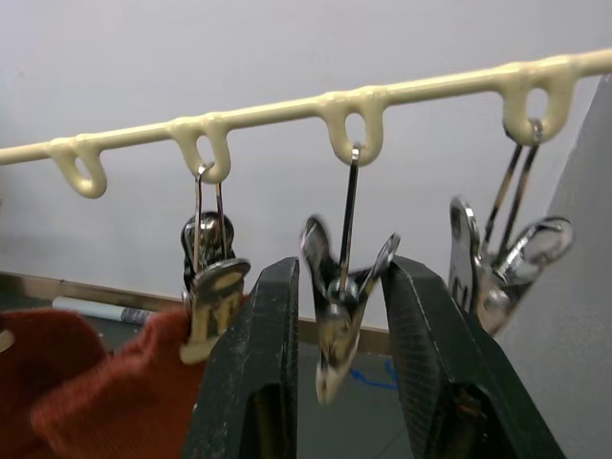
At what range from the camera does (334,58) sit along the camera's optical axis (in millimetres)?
724

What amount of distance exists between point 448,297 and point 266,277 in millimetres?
41

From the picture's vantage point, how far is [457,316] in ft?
0.236

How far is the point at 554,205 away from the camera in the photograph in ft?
2.359

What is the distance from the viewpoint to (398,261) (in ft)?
0.315

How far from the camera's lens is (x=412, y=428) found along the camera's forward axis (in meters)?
0.077

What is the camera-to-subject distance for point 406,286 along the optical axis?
85mm

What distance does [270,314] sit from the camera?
0.074 meters

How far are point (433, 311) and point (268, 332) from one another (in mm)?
33

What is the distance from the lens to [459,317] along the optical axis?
72mm

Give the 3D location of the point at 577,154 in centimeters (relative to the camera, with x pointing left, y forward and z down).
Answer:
(-50.4, 68.3, -13.3)

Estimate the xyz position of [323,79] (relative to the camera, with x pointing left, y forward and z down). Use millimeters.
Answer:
(-36, 749, -294)

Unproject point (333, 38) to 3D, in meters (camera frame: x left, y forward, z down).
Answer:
(-0.052, 0.707, -0.357)

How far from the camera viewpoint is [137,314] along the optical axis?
1069 mm

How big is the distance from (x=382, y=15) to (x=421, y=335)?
2.404ft
